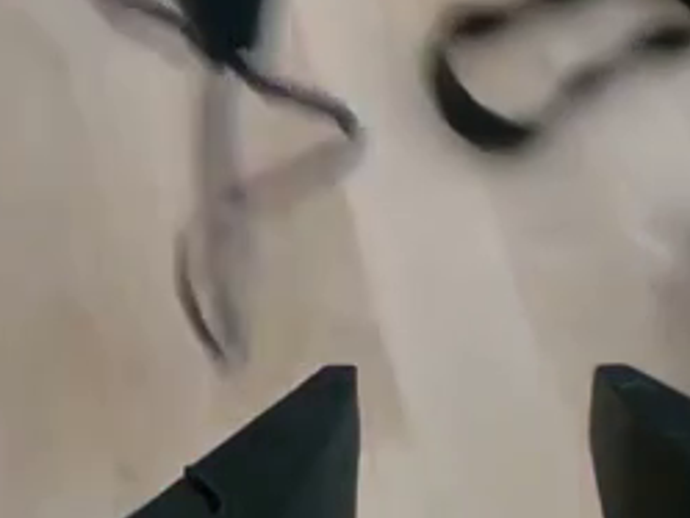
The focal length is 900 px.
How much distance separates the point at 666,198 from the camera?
304 mm

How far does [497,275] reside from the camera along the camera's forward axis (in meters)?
0.266

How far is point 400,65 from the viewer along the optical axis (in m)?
0.302

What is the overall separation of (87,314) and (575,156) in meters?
0.167

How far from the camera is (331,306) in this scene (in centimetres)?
24.6

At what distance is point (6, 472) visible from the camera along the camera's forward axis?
202mm

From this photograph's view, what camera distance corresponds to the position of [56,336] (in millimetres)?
221

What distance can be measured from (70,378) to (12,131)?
74 mm

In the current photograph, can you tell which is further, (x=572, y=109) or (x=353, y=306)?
(x=572, y=109)

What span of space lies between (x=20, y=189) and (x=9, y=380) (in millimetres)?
54

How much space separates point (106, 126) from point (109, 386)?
79 mm

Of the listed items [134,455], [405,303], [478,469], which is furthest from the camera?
[405,303]

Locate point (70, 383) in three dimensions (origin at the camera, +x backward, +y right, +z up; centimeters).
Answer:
(-21.6, -6.4, -2.9)

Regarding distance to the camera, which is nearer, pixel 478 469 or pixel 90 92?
pixel 478 469

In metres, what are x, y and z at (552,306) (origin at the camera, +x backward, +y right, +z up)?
(-0.266, 0.062, -0.014)

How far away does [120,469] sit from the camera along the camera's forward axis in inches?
8.21

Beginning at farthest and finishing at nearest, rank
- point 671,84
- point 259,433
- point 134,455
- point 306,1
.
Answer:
point 671,84, point 306,1, point 134,455, point 259,433

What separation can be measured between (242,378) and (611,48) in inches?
7.89

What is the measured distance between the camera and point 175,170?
0.838 feet

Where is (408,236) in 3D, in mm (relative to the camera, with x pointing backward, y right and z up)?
(-265, 19, 7)

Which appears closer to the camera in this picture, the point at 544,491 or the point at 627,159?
the point at 544,491

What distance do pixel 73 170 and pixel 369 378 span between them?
0.320 ft

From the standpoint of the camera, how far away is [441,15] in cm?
32.1
